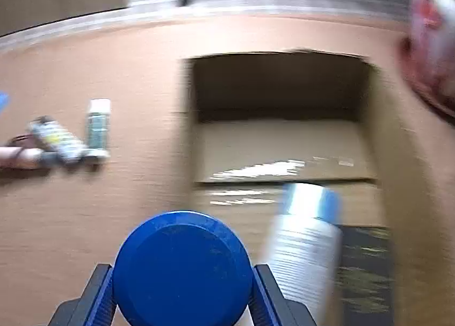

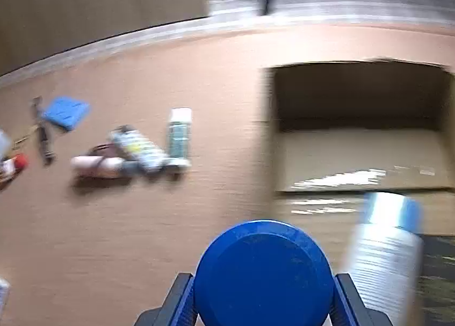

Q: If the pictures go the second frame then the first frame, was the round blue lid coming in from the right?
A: Yes
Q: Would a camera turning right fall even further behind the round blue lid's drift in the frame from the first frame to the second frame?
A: No
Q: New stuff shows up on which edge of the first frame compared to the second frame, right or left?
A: Right
